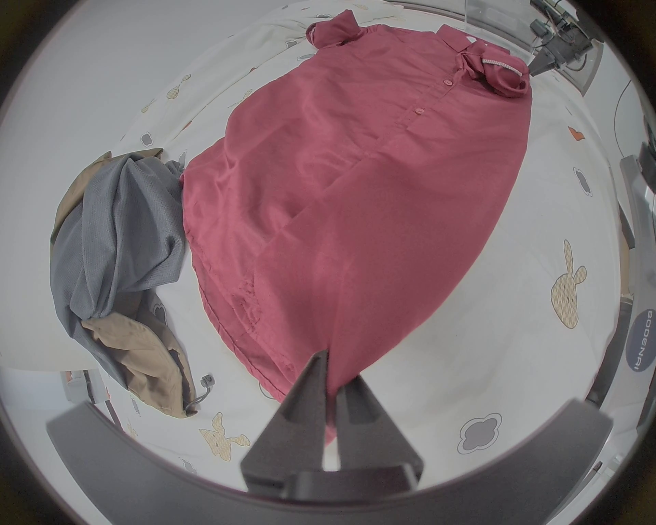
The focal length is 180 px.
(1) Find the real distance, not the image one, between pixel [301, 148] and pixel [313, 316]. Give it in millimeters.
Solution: 158 millimetres
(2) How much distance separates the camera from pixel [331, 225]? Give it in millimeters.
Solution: 128 millimetres
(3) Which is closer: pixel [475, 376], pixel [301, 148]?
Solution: Pixel [475, 376]
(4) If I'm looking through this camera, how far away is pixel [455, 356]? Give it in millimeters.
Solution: 103 millimetres
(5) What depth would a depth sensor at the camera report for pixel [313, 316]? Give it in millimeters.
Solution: 121 millimetres
